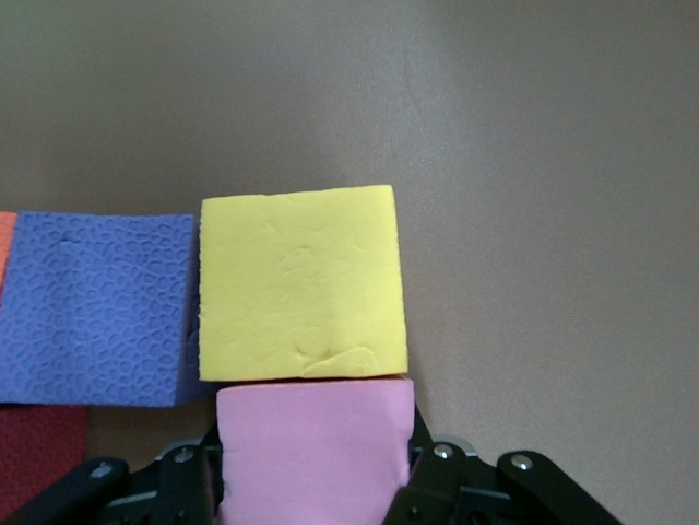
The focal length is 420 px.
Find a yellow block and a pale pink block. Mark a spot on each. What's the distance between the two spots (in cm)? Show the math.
Yellow block: at (301, 287), depth ≈ 13.2 cm
Pale pink block: at (317, 448), depth ≈ 12.3 cm
Offset in the image plane ≈ 4.7 cm
Depth offset = 13.2 − 12.3 = 0.9 cm
Distance = √(offset in the image plane² + depth offset²) = √(4.7² + 0.9²) = 4.8 cm
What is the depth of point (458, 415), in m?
0.178
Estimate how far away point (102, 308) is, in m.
0.131
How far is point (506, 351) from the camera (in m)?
0.183
